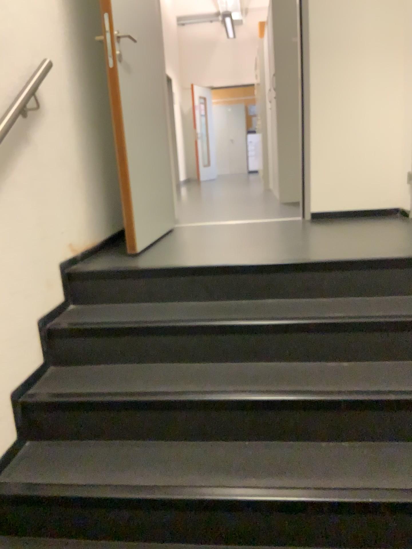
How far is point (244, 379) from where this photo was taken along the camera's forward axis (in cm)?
168

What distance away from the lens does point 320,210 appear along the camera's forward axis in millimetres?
3123

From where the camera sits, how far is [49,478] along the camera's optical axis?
1.46 metres

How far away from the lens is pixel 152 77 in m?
2.72

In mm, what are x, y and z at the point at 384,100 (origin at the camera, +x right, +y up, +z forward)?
(1134, 1063, 2932)

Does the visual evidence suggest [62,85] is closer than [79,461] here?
No

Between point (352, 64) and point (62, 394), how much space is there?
2563 millimetres

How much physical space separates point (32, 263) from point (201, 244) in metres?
1.00

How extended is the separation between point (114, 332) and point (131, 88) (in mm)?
1319

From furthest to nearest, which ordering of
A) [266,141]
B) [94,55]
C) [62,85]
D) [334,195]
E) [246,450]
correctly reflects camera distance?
1. [266,141]
2. [334,195]
3. [94,55]
4. [62,85]
5. [246,450]

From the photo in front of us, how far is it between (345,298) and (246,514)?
943 millimetres

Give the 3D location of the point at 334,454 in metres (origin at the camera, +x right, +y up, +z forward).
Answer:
(0.42, -0.60, 1.49)

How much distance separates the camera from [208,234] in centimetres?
288

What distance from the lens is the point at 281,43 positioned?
4.18 metres

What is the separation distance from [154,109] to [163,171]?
1.18 ft

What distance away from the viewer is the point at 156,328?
6.00 ft

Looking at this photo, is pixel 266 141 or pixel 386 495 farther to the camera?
pixel 266 141

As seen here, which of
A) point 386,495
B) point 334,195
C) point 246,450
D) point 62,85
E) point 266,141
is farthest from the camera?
point 266,141

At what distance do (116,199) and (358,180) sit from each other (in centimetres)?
158

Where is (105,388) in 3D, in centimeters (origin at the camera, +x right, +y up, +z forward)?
(-37, -44, 169)

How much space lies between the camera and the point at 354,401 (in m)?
1.53

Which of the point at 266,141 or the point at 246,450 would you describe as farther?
the point at 266,141

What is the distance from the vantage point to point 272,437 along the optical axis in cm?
156
